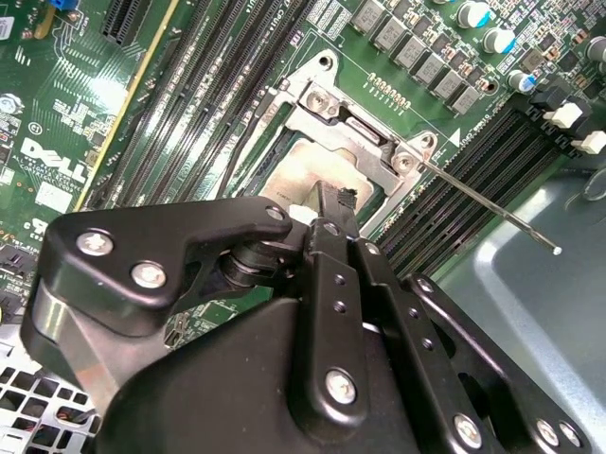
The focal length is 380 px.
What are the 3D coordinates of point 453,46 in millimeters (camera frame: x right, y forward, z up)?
(59, 144, 69)

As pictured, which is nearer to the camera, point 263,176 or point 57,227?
point 57,227

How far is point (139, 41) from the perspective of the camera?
0.136 m

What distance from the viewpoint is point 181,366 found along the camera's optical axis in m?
0.060

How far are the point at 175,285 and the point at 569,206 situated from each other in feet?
0.582

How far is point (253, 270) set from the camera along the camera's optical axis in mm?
109

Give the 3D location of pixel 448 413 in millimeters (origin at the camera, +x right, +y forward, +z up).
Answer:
(27, 67, -34)

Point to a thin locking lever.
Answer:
[515, 222]

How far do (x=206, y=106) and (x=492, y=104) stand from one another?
11.9 centimetres

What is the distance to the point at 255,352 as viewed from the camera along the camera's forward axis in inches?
2.75

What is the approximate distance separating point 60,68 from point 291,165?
0.312ft

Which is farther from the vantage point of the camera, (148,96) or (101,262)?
(148,96)

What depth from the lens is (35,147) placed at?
15.5 centimetres

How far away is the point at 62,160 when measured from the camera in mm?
159

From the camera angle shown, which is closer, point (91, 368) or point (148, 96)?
point (91, 368)

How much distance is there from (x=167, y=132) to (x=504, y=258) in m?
0.168

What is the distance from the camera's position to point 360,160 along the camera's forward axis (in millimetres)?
159

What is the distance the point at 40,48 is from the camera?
0.447 ft
